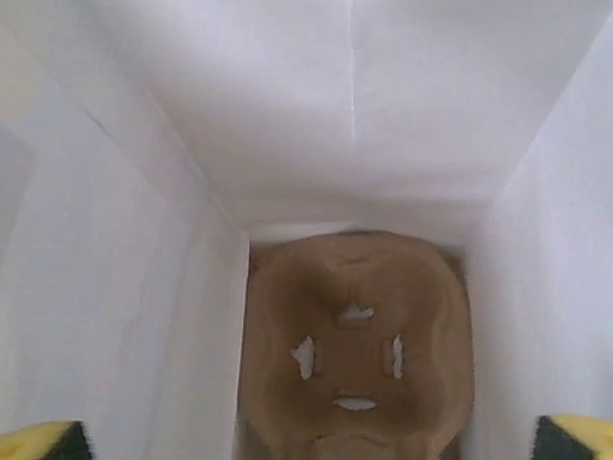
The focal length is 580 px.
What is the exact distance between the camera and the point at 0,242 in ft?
0.35

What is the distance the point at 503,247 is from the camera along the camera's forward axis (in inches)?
8.28

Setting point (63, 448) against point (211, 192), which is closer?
point (63, 448)

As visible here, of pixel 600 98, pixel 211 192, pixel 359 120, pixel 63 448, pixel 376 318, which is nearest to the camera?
pixel 63 448

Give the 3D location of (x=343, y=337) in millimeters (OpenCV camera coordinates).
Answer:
(19, 54, 292)

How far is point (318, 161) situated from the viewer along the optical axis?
0.657 feet

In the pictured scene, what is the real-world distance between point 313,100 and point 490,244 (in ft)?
0.34

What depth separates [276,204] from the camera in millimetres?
234

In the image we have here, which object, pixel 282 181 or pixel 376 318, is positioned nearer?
pixel 282 181

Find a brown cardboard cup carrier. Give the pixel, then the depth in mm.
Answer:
(355, 374), 286 mm

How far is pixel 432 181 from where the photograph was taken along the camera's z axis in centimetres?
21.0

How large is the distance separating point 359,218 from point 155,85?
0.11 meters

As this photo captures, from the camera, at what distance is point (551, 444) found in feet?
0.29

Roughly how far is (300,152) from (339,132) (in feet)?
0.06

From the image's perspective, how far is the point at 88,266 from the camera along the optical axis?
0.459ft

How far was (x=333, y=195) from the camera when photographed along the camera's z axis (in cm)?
22.5

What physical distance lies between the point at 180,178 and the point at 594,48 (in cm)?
12.8

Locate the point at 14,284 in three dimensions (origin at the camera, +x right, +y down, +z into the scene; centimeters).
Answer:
(-5.7, 1.1, 11.2)
